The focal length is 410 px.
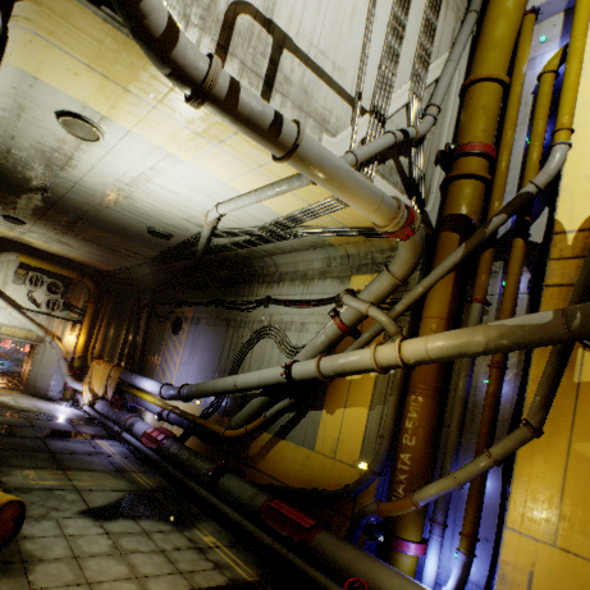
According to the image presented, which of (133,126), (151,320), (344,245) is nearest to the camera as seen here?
(133,126)

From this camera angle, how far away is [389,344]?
7.88 metres

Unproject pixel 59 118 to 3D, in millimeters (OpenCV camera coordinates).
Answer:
(-4229, -3121, 7257)

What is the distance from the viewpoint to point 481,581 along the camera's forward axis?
692 centimetres

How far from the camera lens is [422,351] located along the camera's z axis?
730 cm

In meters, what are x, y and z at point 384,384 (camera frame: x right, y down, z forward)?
(1.91, 1.99, 9.02)

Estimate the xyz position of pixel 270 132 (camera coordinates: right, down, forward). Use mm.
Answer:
(-369, -2185, 5845)

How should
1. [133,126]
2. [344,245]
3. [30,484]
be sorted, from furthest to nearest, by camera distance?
[344,245]
[30,484]
[133,126]

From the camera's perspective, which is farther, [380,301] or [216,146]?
[380,301]

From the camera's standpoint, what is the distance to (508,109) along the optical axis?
30.2 feet

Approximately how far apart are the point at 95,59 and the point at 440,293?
7081 mm

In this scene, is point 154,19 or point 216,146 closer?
point 154,19

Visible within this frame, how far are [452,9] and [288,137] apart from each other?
6701 mm

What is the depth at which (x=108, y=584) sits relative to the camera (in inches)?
208

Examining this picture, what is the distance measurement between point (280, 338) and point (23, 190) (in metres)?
8.66

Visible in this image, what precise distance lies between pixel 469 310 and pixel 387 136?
3.78 m

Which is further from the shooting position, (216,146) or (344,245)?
(344,245)

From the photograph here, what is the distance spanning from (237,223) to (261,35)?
4.86m

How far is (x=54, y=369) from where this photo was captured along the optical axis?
19.4 metres

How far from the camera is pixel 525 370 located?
7570 millimetres

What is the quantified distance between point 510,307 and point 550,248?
1.15 meters

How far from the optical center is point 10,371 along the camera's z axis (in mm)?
23144

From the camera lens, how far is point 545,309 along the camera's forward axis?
7.35 meters
